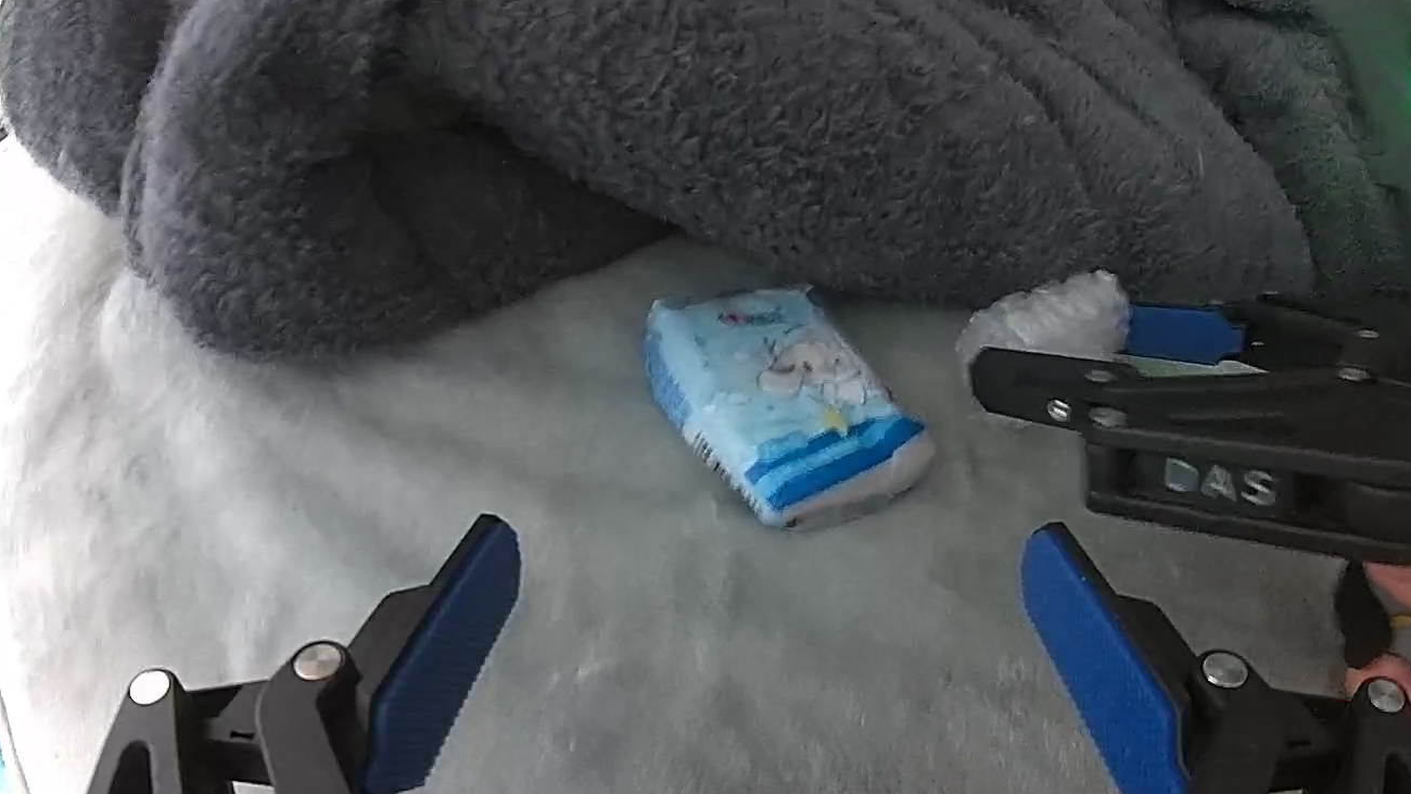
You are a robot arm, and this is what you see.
how wide would u say the blue tissue packet at <757, 374> is
2.8 inches
Looking at this photo, what's the depth of the blue tissue packet at <757, 374>?
6.6 inches
